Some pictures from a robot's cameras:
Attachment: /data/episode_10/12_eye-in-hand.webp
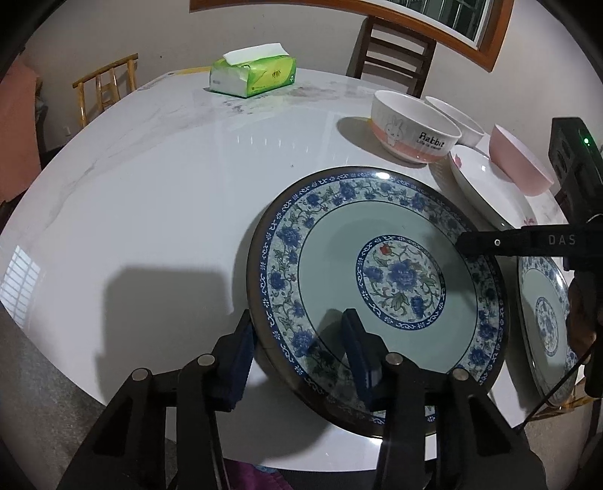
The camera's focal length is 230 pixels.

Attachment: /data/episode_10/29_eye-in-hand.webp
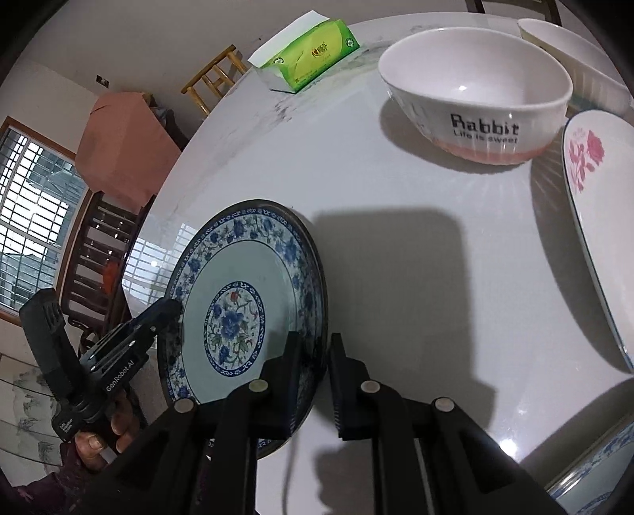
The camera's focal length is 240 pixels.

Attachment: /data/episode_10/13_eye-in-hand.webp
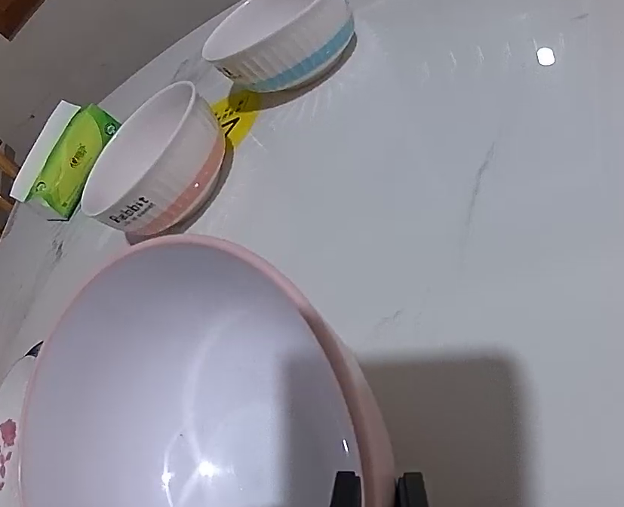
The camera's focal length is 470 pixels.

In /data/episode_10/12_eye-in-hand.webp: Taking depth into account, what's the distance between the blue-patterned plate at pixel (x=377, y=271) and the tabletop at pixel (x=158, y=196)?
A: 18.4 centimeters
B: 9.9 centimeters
A: 18.4 centimeters
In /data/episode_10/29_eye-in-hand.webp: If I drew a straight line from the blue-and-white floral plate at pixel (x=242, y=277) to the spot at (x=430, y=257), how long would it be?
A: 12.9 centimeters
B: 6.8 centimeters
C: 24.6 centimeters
A: 12.9 centimeters
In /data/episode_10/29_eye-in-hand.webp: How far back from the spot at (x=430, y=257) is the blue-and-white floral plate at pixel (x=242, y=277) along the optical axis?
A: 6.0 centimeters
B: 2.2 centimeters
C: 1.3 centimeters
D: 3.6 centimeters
A: 6.0 centimeters
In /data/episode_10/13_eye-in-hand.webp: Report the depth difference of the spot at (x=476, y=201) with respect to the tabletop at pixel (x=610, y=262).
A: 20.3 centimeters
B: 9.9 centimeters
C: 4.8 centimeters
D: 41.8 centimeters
C: 4.8 centimeters
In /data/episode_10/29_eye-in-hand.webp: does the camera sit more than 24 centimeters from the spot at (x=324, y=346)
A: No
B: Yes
A: No
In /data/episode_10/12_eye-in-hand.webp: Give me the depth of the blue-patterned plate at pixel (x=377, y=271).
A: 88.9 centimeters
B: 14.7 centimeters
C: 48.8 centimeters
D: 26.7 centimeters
B: 14.7 centimeters
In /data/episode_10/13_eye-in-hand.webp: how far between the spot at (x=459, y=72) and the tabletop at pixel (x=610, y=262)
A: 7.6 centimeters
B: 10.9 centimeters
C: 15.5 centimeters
C: 15.5 centimeters
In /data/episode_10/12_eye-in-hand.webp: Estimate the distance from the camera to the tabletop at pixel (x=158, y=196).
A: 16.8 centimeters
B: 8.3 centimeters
A: 16.8 centimeters
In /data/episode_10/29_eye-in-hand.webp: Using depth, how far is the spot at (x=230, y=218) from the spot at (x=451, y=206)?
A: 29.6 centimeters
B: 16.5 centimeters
B: 16.5 centimeters
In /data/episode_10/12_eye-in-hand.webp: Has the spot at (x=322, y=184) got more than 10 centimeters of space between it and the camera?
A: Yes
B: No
A: Yes
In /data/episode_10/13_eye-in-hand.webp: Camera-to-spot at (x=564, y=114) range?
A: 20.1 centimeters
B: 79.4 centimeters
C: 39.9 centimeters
A: 20.1 centimeters
